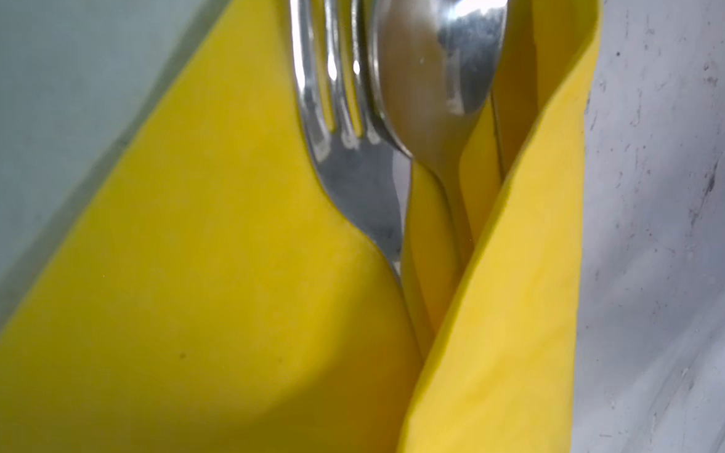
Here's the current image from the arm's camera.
Quick one: depth of the fork seen at x=347, y=104? Roughly 8.2 centimeters from the viewpoint.
Quick one: depth of the spoon seen at x=442, y=29? Roughly 8.1 centimeters from the viewpoint.
Quick one: depth of the napkin seen at x=199, y=392? Roughly 7.6 centimeters from the viewpoint.
Quick one: depth of point x=372, y=175? Roughly 8.7 centimeters from the viewpoint.
Quick one: depth of point x=301, y=264? Roughly 8.3 centimeters from the viewpoint.
Quick one: depth of point x=623, y=10? Roughly 12.7 centimeters from the viewpoint.
